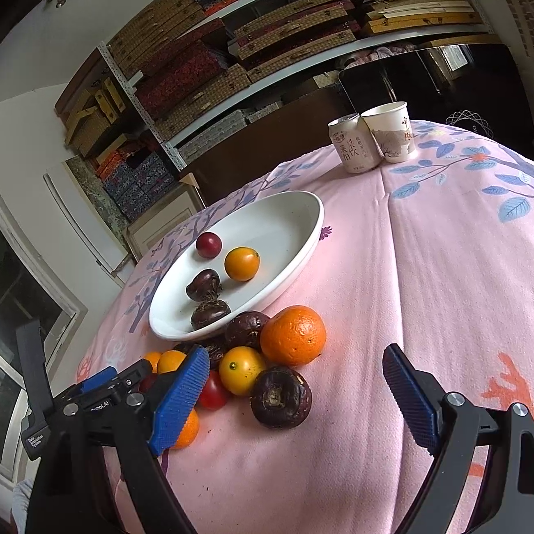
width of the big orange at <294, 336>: 0.043m
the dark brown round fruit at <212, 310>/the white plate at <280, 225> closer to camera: the dark brown round fruit
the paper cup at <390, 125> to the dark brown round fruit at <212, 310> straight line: 0.322m
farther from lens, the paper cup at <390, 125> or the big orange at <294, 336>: the paper cup
